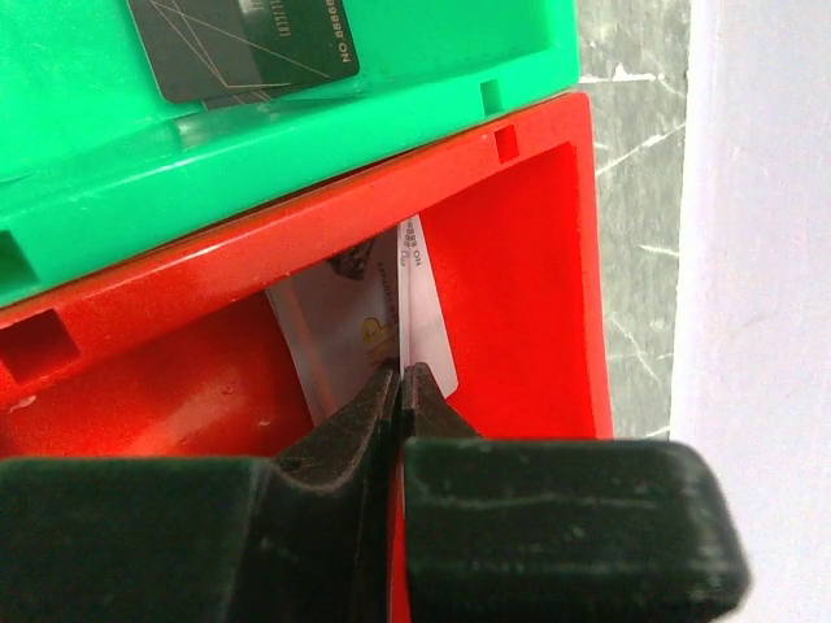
1. Someone meant to say 'the left one' of the dark card located at 248,44 and the pale card located at 429,331, as the camera sees them, but said 'the right one' by mistake. Which did they intend, the pale card located at 429,331 or the dark card located at 248,44?
The dark card
2. Is the red bin located at 261,248 most distant from the right or left edge of the photo?
Right
3. Ignoring the half of the frame that the dark card located at 248,44 is in, which half remains to look at, right or left?
Right
4. If you read the photo like a line of Hebrew text, does the red bin located at 261,248 come after or before the middle?
After
